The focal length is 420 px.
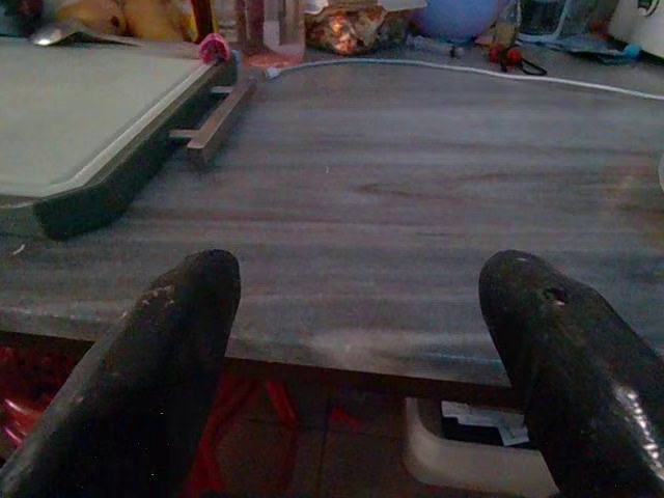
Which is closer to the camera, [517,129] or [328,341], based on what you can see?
[328,341]

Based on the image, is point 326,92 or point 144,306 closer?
point 144,306

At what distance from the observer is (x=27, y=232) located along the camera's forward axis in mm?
189

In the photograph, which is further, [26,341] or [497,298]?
[26,341]

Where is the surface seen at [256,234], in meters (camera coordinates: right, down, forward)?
(-0.038, -0.006, 0.203)

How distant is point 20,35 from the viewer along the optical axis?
39.6 centimetres

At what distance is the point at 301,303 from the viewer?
167mm

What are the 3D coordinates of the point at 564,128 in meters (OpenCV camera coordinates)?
(0.180, -0.095, 0.331)

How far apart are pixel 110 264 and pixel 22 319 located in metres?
0.04

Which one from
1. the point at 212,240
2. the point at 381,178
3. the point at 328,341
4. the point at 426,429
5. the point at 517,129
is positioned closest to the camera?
the point at 328,341

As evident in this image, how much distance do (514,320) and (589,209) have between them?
0.19 m

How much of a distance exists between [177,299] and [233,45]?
42.5cm

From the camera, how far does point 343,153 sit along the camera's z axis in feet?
0.92

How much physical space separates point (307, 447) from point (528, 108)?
28.97 inches

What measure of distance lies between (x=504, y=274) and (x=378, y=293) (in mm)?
87

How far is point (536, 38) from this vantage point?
572 millimetres

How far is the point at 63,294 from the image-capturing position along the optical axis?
0.17 meters

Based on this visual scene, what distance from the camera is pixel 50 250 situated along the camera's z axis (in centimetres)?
18.6

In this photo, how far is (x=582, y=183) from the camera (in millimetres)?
257

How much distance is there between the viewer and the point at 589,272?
0.618 ft

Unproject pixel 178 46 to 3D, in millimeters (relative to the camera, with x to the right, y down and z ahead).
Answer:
(-150, -192, 398)

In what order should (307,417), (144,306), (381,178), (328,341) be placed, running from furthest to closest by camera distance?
(307,417) → (381,178) → (328,341) → (144,306)

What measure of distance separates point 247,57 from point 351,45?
4.61 inches
